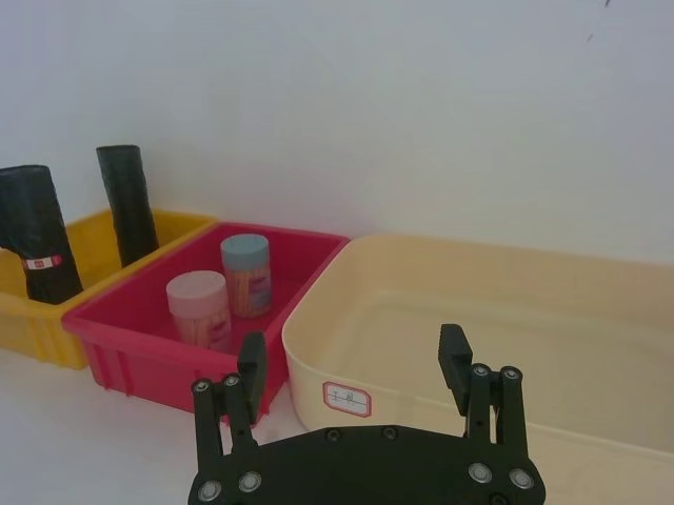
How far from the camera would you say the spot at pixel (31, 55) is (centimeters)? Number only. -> 54.2
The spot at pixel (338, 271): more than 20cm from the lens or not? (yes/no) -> yes
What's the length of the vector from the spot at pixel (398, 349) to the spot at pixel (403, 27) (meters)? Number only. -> 0.311
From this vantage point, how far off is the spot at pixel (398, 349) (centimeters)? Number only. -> 40.8
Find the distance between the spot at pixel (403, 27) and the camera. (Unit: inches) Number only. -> 15.4
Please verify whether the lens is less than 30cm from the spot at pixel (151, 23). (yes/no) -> no
